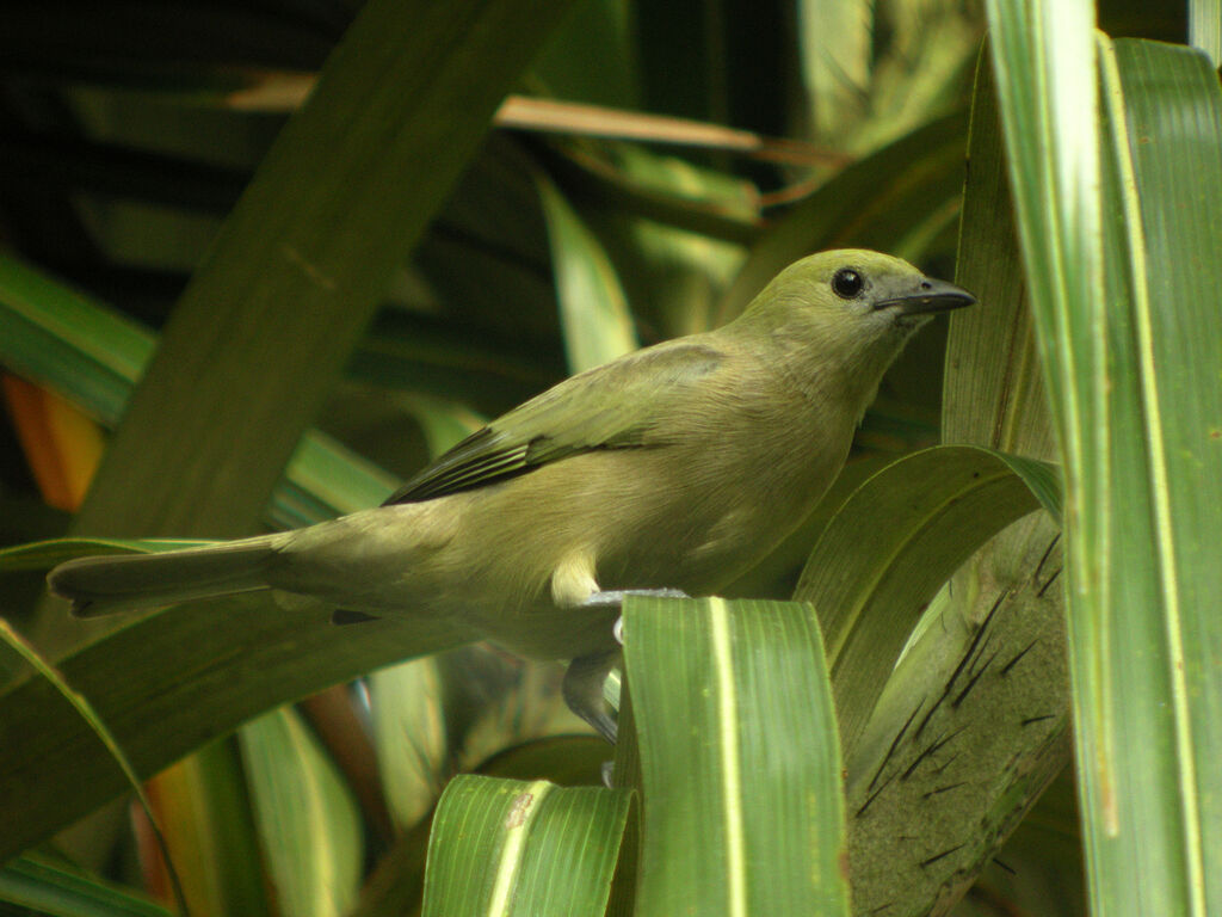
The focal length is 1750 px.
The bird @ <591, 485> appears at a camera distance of 30.7 centimetres.
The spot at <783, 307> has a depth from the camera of 33.0 centimetres.
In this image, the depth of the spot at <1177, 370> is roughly 21.4 centimetres.
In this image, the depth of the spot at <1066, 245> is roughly 19.3 centimetres.
